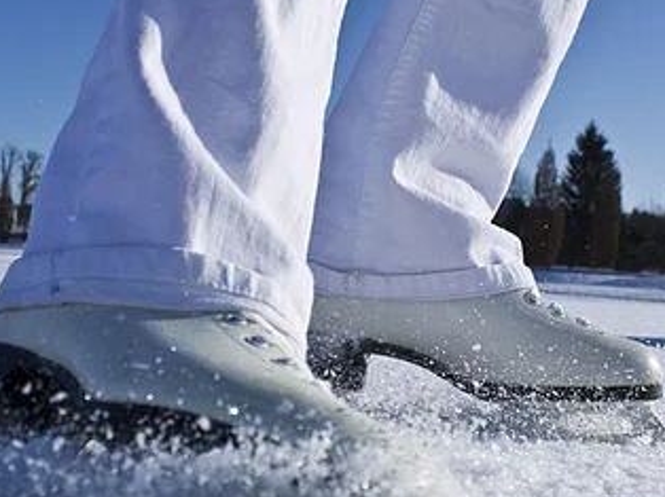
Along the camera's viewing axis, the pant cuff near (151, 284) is 699 mm out.
